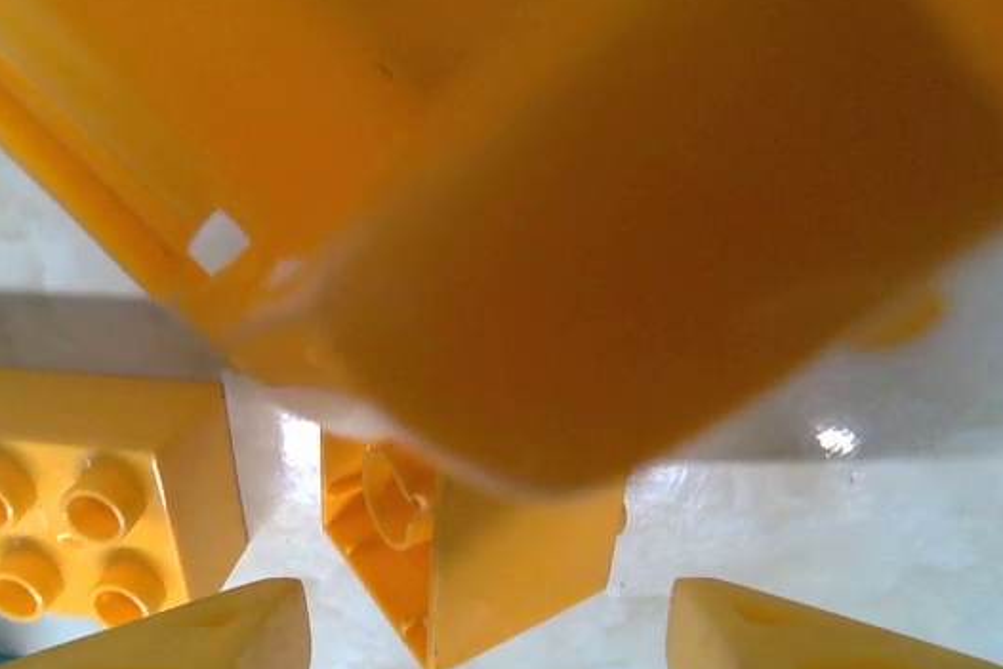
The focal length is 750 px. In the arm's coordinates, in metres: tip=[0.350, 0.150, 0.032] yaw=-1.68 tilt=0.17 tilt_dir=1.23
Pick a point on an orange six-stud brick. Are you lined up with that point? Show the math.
Orange six-stud brick: at (48, 504)
Going straight down, the gripper lands at: (489, 613)
Gap right in the image ≈ -0.061 m
Gap up in the image ≈ 0.007 m
Image right, in the arm's axes = (cos(yaw), sin(yaw)) = (cos(-1.68), sin(-1.68)) = (-0.109, -0.994)
Image up, in the arm's axes = (-sin(yaw), cos(yaw)) = (0.994, -0.109)
Move = gap right * image right + gap up * image up = -0.061 * (-0.109, -0.994) + 0.007 * (0.994, -0.109) = (0.014, 0.060) m
Target = tip + move = (0.350, 0.150) + (0.014, 0.060) = (0.364, 0.210) m
Distance to move = sqrt(0.014^2 + 0.060^2) = 0.062 m
Lined up (within 0.02 m)? 0.062 >= 0.02, so no
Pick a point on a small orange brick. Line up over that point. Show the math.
Small orange brick: at (485, 561)
Going straight down, the gripper lands at: (489, 613)
Gap right in the image ≈ 0.001 m
Gap up in the image ≈ 0.012 m
Image right, in the arm's axes = (cos(yaw), sin(yaw)) = (cos(-1.68), sin(-1.68)) = (-0.109, -0.994)
Image up, in the arm's axes = (-sin(yaw), cos(yaw)) = (0.994, -0.109)
Move = gap right * image right + gap up * image up = 0.001 * (-0.109, -0.994) + 0.012 * (0.994, -0.109) = (0.012, -0.002) m
Target = tip + move = (0.350, 0.150) + (0.012, -0.002) = (0.362, 0.148) m
Distance to move = sqrt(0.012^2 + (-0.002)^2) = 0.012 m
Lined up to begin with (within 0.02 m)? 0.012 < 0.02, so yes
